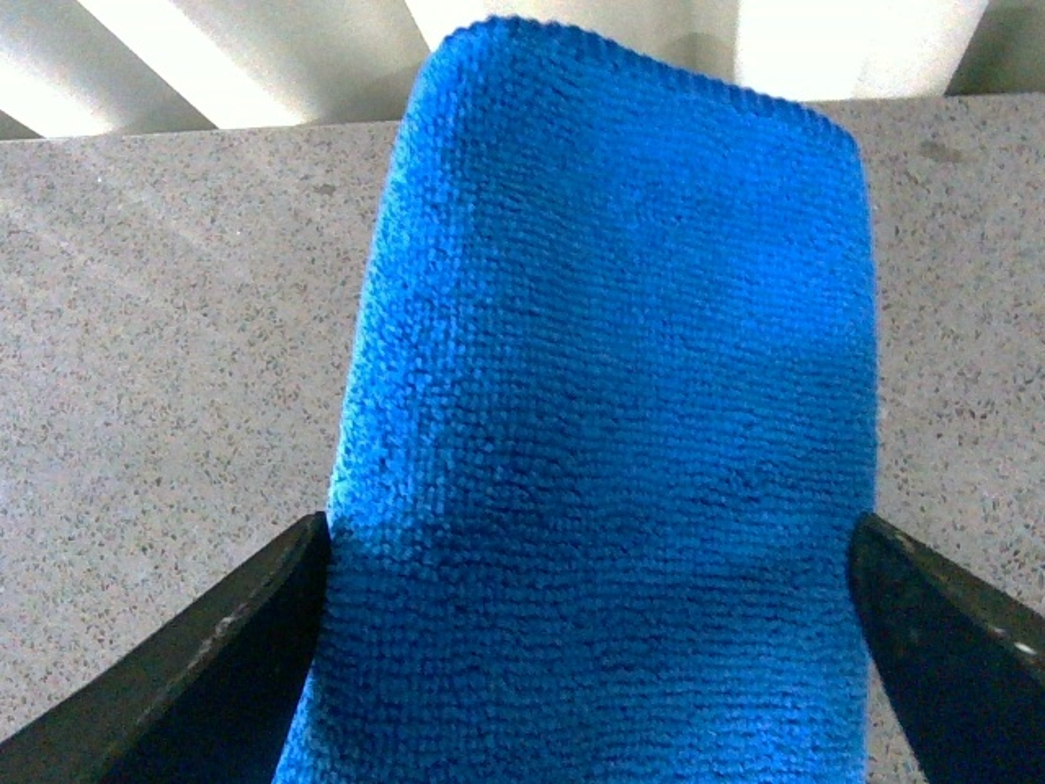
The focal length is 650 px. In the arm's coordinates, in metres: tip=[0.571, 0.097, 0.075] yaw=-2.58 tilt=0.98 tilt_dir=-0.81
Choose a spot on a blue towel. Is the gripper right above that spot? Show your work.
Blue towel: pixel (606, 327)
Spot straight below the gripper: (578, 539)
Offset right in the picture: about 0.007 m
Offset up in the picture: about 0.032 m
Picture right, in the arm's axes = (cos(yaw), sin(yaw)) = (cos(-2.58), sin(-2.58)) = (-0.846, -0.533)
Picture up, in the arm's axes = (-sin(yaw), cos(yaw)) = (0.533, -0.846)
Move = offset right * picture right + offset up * picture up = 0.007 * (-0.846, -0.533) + 0.032 * (0.533, -0.846) = (0.011, -0.031) m
Target = tip + move = (0.571, 0.097) + (0.011, -0.031) = (0.582, 0.066) m
Distance to move = sqrt(0.011^2 + (-0.031)^2) = 0.033 m
Lined up (within 0.02 m)? 0.033 >= 0.02, so no
